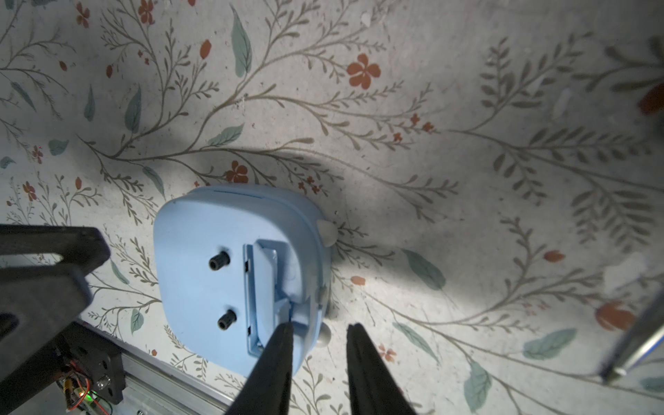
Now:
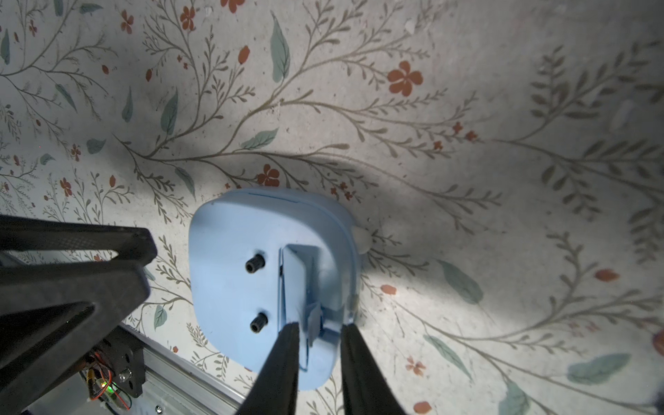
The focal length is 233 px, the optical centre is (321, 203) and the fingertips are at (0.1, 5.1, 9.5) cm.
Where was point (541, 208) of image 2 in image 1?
[494, 195]
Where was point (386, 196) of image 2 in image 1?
[351, 188]
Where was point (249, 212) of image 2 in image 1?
[211, 209]
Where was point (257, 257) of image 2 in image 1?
[221, 254]
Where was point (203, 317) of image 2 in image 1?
[172, 317]
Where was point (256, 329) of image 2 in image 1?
[223, 326]
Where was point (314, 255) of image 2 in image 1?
[281, 250]
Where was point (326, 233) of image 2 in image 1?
[288, 228]
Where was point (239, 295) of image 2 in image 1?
[206, 293]
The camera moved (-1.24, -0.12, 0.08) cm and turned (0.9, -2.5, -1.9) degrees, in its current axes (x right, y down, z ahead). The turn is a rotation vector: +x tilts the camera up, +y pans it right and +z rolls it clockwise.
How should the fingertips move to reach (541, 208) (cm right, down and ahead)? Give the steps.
In image 1: (494, 195)
Lens distortion: small
Without the rotation = (494, 195) rotated by (-0.9, 2.5, 1.9) degrees = (510, 205)
Shift in x = 510 - 541 = -31 px
Pixels from centre = 510 - 321 = 189 px
Depth = (focal length · move right - pixels from centre · move ahead) / shift = (233 · (-1.24) - 189 · 0.08) / (-31) = (-288.92 - 15.12) / (-31) = -304.04 / (-31) = 9.8 cm
Right of the camera = (x - centre x) · depth / focal length = (541 - 321) · 9.8 / 233 = 9.3 cm
Down from the camera = (y - centre y) · depth / focal length = (208 - 203) · 9.8 / 233 = 0.2 cm
Offset = (right, down, depth) - fingertips = (9.3, 0.2, 9.8) - (0.1, 5.1, 9.5) = (9.2, -4.9, 0.3) cm
Between the fingers? no
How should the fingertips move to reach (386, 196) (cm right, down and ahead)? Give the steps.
In image 1: (351, 188)
Lens distortion: small
Without the rotation = (351, 188) rotated by (-0.9, 2.5, 1.9) degrees = (362, 193)
Shift in x = 362 - 386 = -24 px
Pixels from centre = 362 - 321 = 41 px
Depth = (focal length · move right - pixels from centre · move ahead) / shift = (233 · (-1.24) - 41 · 0.08) / (-24) = (-288.92 - 3.28) / (-24) = -292.2 / (-24) = 12.2 cm
Right of the camera = (x - centre x) · depth / focal length = (386 - 321) · 12.2 / 233 = 3.4 cm
Down from the camera = (y - centre y) · depth / focal length = (196 - 203) · 12.2 / 233 = -0.4 cm
Offset = (right, down, depth) - fingertips = (3.4, -0.4, 12.2) - (0.1, 5.1, 9.5) = (3.3, -5.5, 2.7) cm
Between the fingers? no
